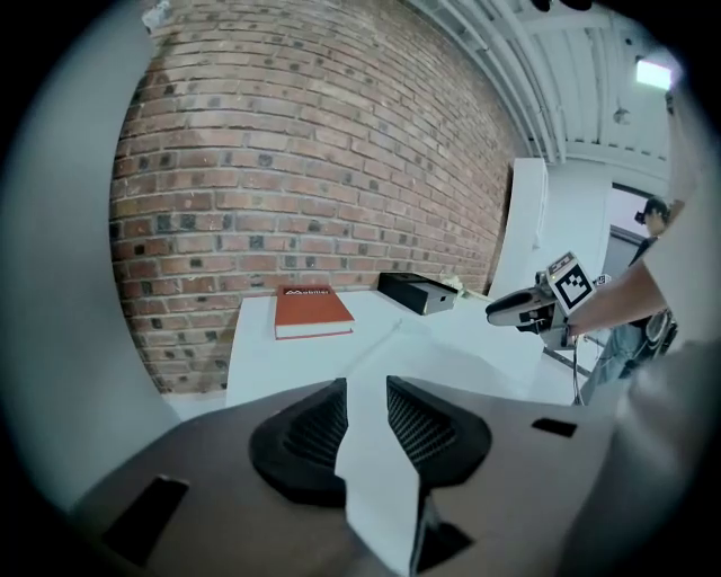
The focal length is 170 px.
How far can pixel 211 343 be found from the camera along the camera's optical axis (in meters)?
0.442

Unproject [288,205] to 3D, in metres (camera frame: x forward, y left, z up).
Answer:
(0.447, 0.219, 0.253)

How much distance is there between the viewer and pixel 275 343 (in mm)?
306

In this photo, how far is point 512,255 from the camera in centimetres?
112.4

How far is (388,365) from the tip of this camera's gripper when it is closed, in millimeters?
212

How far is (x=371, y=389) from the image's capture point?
0.243 metres

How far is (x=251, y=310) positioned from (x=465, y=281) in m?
1.278

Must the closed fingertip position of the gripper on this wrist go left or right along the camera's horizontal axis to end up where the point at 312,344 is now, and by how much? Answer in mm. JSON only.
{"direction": "left", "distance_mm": 110}

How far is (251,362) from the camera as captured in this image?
24.6cm

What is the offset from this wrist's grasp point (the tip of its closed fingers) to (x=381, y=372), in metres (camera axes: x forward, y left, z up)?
(0.172, -0.024, -0.090)

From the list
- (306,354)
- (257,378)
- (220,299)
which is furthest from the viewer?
(220,299)

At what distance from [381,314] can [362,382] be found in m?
0.264

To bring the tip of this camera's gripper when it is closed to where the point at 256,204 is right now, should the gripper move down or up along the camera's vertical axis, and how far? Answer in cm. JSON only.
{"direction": "up", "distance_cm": 29.6}

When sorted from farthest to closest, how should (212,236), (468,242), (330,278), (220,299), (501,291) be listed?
(501,291)
(468,242)
(330,278)
(220,299)
(212,236)

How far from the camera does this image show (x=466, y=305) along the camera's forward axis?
2.286ft

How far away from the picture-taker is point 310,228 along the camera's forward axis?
50.4 centimetres

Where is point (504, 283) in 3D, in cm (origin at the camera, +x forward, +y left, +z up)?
(120.0, -119.3, 6.6)

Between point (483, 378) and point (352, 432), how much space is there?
0.282m

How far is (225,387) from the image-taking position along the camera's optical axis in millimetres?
504

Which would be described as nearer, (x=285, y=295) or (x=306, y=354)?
(x=306, y=354)

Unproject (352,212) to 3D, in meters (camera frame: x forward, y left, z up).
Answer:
(0.553, 0.039, 0.271)

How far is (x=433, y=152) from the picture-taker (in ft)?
2.039

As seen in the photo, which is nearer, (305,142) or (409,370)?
(409,370)

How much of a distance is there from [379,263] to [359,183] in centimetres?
31.2

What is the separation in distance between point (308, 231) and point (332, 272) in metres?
0.165

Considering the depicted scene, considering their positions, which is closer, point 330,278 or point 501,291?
point 330,278

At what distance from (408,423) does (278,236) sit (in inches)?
20.89
